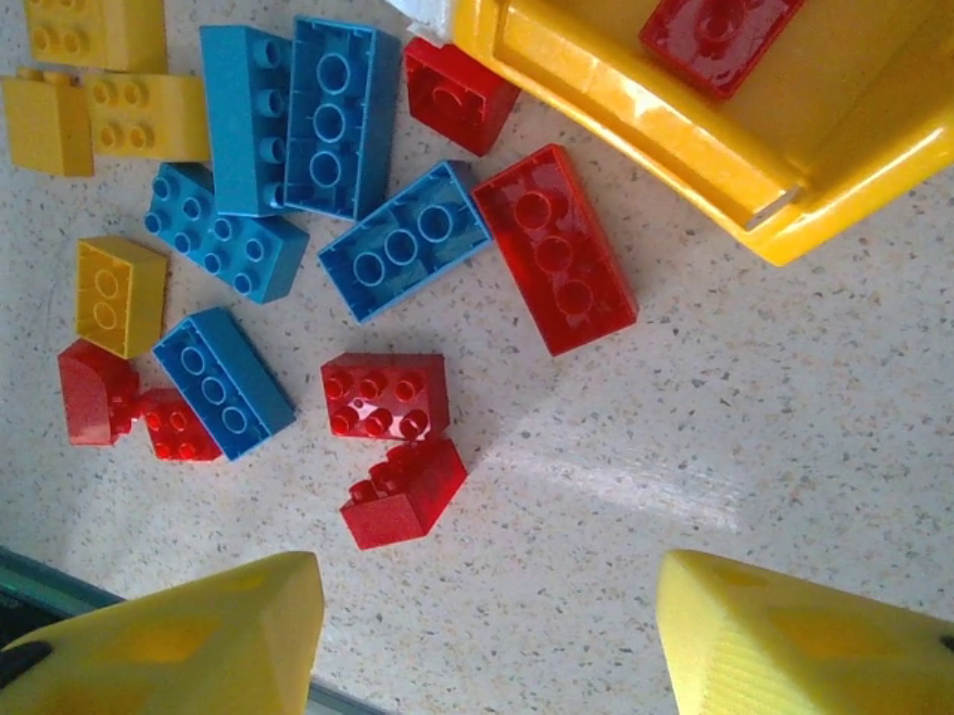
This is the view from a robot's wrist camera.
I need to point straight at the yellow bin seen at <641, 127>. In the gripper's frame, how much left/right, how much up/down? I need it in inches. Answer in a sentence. The alignment correction needed for the yellow bin seen at <641, 127> in the gripper's frame is 1.7 in to the right and 2.4 in up.
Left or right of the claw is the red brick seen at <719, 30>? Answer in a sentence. From the hand's current position, the red brick seen at <719, 30> is to the right.
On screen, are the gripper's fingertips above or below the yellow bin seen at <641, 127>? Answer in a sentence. In the shot, the gripper's fingertips are below the yellow bin seen at <641, 127>.
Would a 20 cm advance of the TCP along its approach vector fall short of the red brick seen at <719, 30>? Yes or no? No
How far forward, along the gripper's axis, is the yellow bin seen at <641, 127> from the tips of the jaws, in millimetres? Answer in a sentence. Counting only the direction the gripper points, the yellow bin seen at <641, 127> is ahead of the jaw tips by 104 mm.
